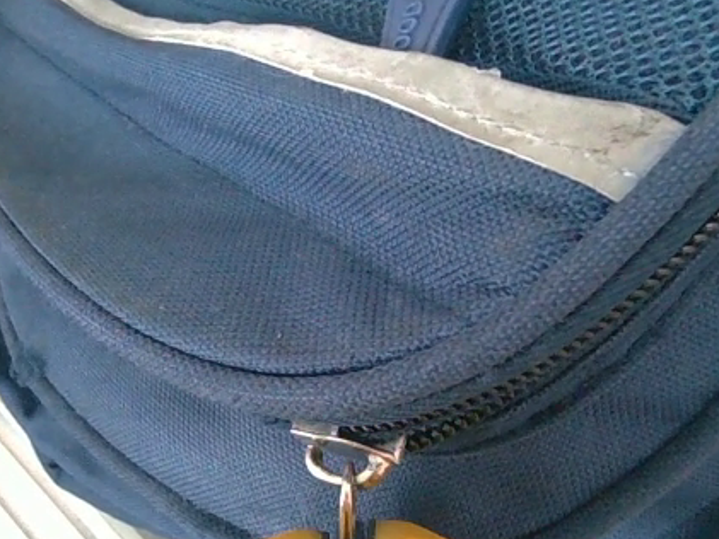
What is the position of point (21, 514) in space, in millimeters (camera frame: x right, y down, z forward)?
(-173, 125, 331)

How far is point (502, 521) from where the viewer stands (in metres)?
0.10

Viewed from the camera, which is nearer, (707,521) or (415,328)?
(415,328)

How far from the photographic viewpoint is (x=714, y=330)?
0.309 ft

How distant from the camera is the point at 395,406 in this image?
3.31 inches

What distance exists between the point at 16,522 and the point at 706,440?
1.130 feet

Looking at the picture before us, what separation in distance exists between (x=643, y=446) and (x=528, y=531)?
2.2cm

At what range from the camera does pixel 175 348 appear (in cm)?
9.7

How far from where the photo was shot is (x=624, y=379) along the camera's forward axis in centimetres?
9.5

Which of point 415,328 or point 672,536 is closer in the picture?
point 415,328

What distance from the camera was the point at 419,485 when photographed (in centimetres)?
9.9

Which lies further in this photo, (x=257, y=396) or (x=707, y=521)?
(x=707, y=521)

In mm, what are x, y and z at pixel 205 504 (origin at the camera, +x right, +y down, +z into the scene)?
(-28, 42, 117)

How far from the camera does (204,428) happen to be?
0.11 metres

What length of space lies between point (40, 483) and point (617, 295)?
32.3cm

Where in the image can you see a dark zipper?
(624, 314)

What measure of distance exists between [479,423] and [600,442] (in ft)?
0.06

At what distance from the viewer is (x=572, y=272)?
0.257 feet
